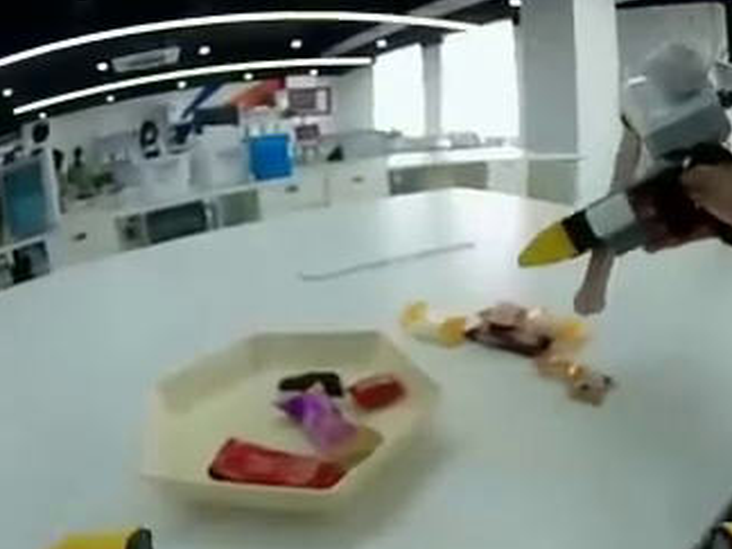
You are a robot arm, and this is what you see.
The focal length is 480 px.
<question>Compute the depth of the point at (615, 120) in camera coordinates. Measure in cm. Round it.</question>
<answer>423cm</answer>
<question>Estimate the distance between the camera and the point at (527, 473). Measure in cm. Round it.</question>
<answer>25cm</answer>
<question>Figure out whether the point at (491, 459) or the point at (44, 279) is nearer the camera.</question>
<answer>The point at (491, 459)</answer>
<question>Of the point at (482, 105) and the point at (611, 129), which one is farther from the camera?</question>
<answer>The point at (482, 105)</answer>
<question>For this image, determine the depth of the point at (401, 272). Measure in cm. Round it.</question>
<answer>67cm</answer>
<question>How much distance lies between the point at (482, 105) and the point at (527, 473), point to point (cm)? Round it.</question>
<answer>584cm</answer>
